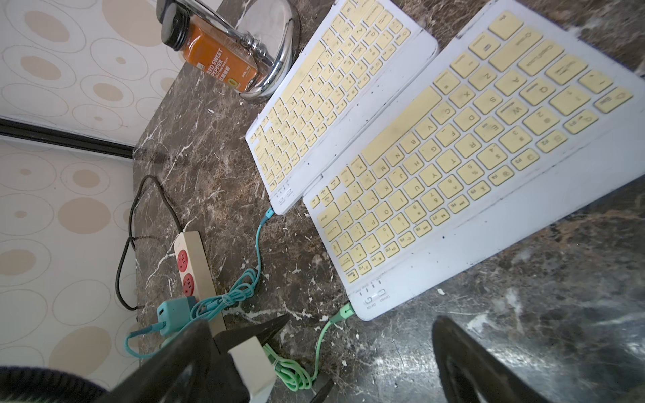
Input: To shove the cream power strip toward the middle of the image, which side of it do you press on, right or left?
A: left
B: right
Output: A
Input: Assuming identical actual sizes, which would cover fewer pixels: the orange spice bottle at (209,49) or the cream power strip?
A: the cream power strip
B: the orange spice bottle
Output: A
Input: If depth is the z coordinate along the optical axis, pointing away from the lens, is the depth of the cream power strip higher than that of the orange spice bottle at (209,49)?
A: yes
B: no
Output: A
